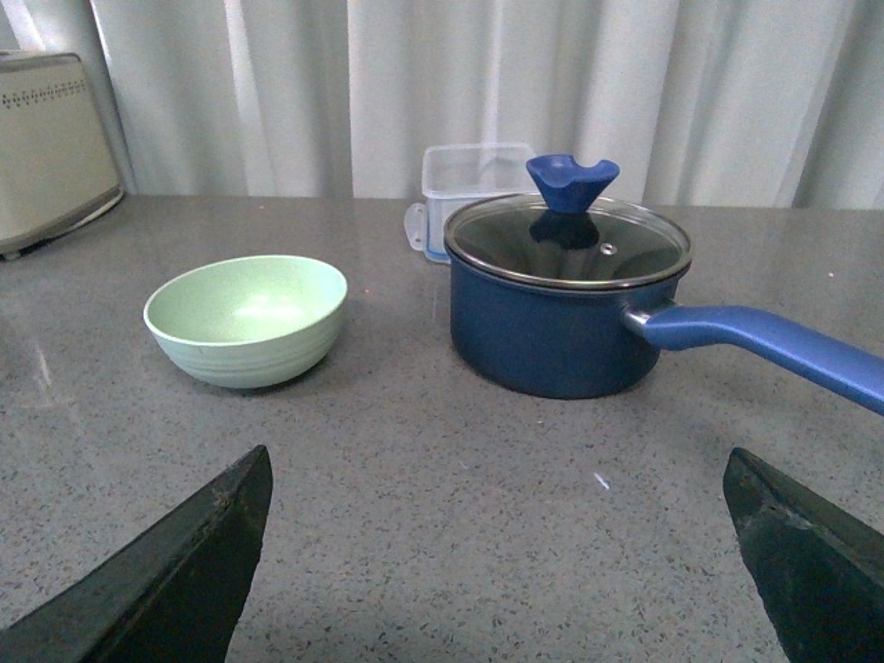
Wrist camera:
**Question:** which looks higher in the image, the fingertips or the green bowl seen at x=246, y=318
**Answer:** the green bowl seen at x=246, y=318

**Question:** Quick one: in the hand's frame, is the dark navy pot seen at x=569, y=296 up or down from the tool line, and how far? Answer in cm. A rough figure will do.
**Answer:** 7 centimeters down

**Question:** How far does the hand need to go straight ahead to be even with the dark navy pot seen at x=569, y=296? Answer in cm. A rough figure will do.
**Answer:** 21 centimeters

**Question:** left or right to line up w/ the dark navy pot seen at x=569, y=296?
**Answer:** right

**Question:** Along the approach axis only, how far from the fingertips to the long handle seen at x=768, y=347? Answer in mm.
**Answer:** 147 millimeters

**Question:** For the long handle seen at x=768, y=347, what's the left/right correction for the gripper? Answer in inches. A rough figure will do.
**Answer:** 6 inches to the right

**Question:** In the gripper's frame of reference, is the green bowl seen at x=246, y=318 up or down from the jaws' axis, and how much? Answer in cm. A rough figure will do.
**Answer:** 13 centimeters down

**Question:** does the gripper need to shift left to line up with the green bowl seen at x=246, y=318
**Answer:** yes

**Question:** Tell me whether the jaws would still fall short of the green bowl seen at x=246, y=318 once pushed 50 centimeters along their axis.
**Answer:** no

